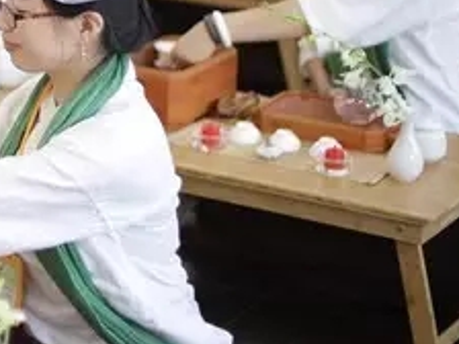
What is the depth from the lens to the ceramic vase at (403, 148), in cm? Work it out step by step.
Edge pixels: (400, 128), (416, 179)
Real size across the view ≈ 11.1 cm
Apparent size = √((416 − 400)² + (179 − 128)²) = 53 px
Focal length ≈ 1840 px
Depth = focal length × real size ÷ apparent size = 1840 × 11.1 ÷ 53 = 385.4 cm
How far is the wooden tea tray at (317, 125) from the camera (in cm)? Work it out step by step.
Edge pixels: (257, 106), (396, 135)
Real size across the view ≈ 31.2 cm
Apparent size = √((396 − 257)² + (135 − 106)²) = 142 px
Depth = focal length × real size ÷ apparent size = 1840 × 31.2 ÷ 142 = 404.3 cm
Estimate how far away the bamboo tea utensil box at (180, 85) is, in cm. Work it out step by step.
Edge pixels: (136, 72), (237, 72)
Real size across the view ≈ 22.6 cm
Apparent size = 237 − 136 = 101 px
Depth = focal length × real size ÷ apparent size = 1840 × 22.6 ÷ 101 = 411.7 cm
